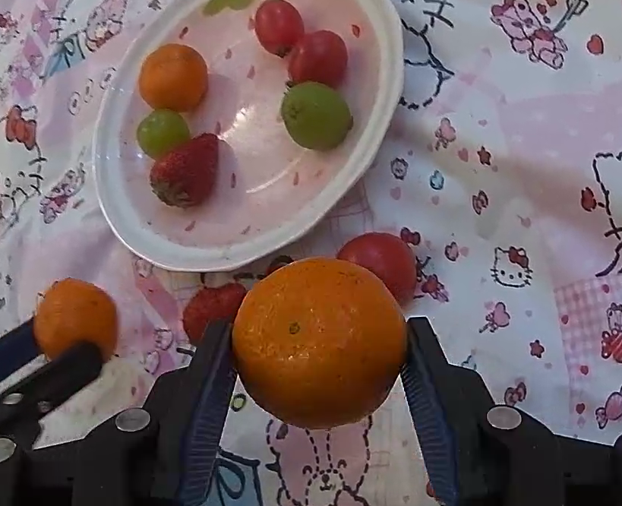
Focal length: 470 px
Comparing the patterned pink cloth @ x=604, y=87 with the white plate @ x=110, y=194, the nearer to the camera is the patterned pink cloth.
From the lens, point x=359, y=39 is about 22.6 cm away.
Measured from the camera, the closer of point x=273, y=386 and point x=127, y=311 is point x=273, y=386.
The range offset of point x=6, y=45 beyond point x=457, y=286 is 17.9 cm.
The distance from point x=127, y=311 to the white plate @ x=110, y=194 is 7.1 cm.
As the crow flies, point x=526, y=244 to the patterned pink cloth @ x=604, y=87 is 7.6 cm.
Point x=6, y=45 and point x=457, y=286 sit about 46.1 cm from each other.
